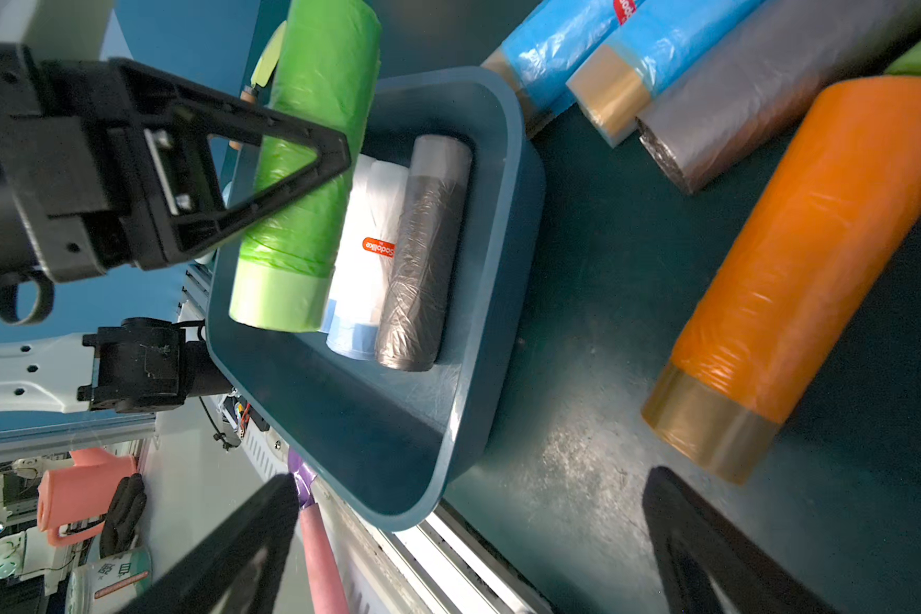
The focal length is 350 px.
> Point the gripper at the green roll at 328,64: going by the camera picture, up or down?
It's up.
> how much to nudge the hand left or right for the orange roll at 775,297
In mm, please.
That's 116 mm to the right.
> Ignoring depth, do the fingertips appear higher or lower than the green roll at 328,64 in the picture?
In the picture, the fingertips appear lower than the green roll at 328,64.
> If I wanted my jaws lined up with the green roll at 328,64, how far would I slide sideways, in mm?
Should be 62 mm to the left.
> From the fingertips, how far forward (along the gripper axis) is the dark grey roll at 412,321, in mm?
That'd be 148 mm.
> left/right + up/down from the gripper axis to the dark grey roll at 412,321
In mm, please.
Move the gripper 35 mm to the left and 32 mm down.
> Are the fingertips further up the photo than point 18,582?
Yes.
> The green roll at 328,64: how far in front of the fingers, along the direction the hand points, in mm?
The green roll at 328,64 is 122 mm ahead.
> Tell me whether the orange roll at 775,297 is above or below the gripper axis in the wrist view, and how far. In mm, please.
A correction of 29 mm up.
